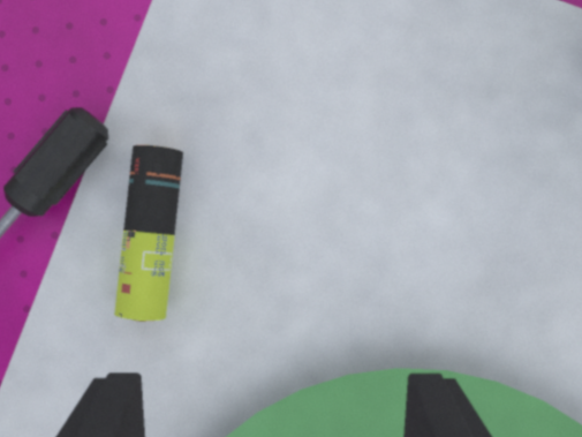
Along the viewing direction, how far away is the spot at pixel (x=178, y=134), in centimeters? It's 26.2 cm away.
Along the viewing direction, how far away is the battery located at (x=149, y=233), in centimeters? It's 24.0 cm away.
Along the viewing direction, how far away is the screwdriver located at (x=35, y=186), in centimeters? It's 24.2 cm away.
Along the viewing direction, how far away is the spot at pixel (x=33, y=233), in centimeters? It's 26.1 cm away.
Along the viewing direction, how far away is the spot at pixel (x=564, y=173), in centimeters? It's 25.9 cm away.
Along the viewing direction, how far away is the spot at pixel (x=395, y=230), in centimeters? It's 25.9 cm away.
